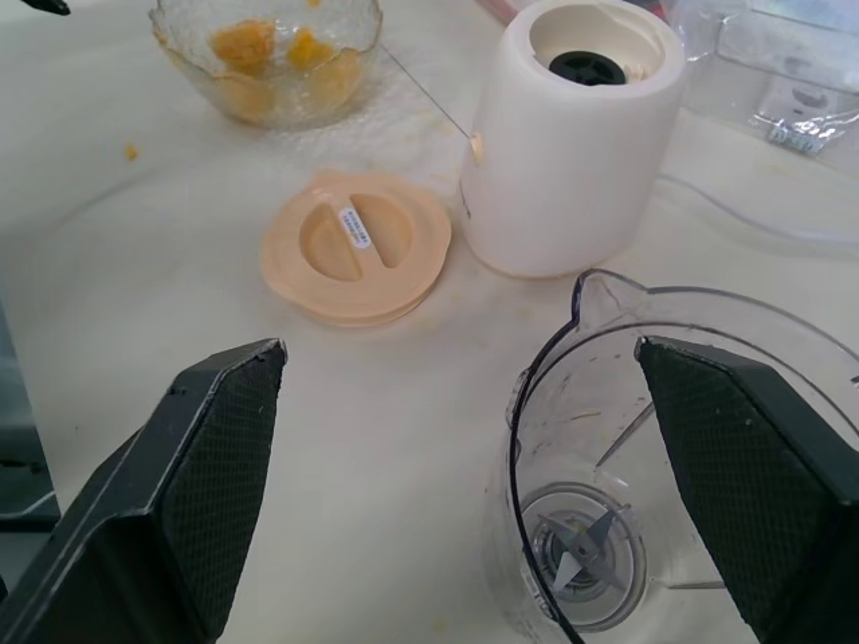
Prompt: What's the grasp width for the cream lid?
Response: around 12.0 cm

